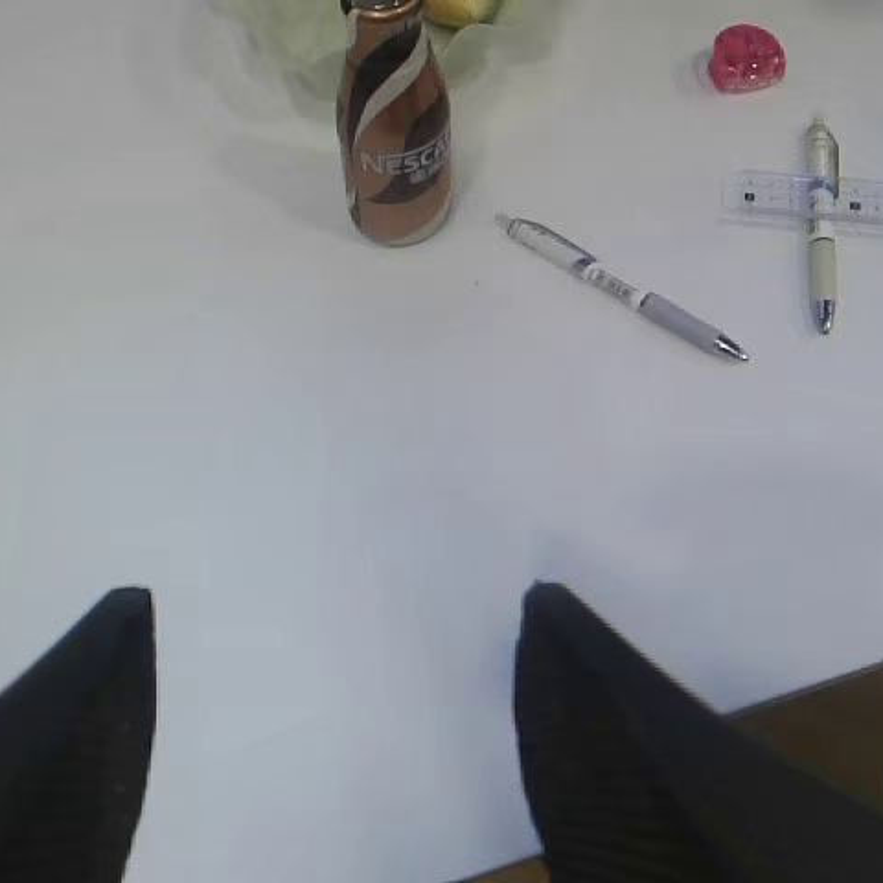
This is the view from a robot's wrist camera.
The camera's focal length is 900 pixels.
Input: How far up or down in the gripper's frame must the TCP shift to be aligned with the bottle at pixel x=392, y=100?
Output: 5.7 centimetres up
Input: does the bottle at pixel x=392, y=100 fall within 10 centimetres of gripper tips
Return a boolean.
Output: false
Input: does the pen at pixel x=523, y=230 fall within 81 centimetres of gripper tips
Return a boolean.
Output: true
